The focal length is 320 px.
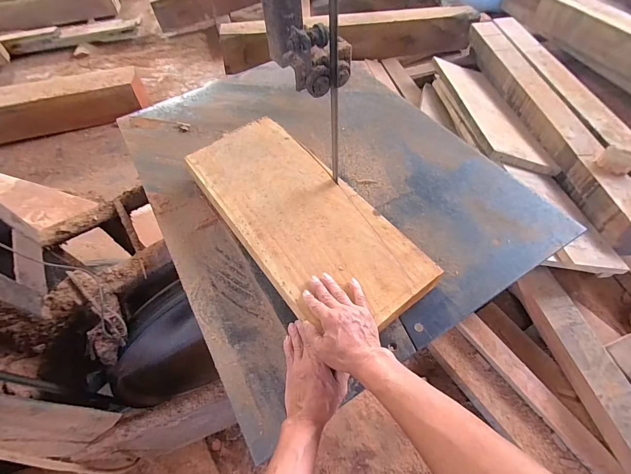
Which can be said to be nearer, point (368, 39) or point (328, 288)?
point (328, 288)

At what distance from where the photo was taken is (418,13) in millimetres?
2259

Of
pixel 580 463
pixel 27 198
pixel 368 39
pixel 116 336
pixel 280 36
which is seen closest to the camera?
pixel 280 36

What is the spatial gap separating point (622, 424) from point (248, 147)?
1367 millimetres

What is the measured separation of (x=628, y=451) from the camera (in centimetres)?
95.0

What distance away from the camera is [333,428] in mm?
1180

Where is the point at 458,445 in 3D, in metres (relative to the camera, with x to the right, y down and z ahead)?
(0.142, 0.206, 0.315)

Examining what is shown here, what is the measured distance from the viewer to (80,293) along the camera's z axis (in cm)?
68.4

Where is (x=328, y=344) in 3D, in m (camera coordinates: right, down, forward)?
(0.018, 0.155, 0.460)

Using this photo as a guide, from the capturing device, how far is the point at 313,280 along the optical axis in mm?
547

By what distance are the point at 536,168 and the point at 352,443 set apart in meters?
1.424

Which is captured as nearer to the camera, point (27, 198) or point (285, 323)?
point (285, 323)

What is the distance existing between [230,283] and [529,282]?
1.185 metres

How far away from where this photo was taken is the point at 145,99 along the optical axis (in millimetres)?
2391

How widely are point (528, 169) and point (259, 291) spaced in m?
1.445

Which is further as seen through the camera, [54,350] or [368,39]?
[368,39]

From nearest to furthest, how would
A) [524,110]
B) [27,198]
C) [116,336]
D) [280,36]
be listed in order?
1. [280,36]
2. [116,336]
3. [27,198]
4. [524,110]

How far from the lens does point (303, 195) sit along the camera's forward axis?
0.668m

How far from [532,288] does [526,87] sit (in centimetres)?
111.0

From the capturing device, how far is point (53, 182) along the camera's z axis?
2000 mm

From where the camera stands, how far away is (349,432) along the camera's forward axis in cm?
117.1

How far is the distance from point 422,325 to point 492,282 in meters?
0.161

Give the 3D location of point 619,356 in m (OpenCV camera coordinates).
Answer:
(1.045, 0.410, 1.091)
